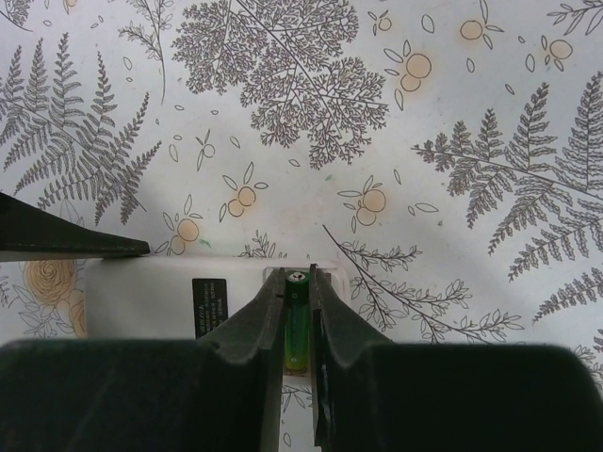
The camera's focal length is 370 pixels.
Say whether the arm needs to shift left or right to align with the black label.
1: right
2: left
2
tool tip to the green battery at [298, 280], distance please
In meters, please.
0.008 m
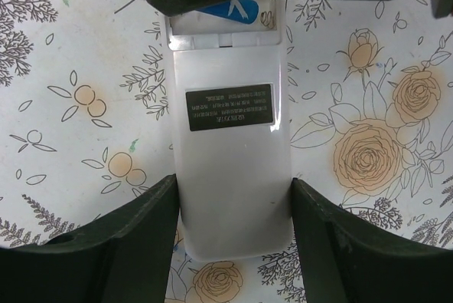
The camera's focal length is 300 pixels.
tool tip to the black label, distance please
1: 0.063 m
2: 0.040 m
2
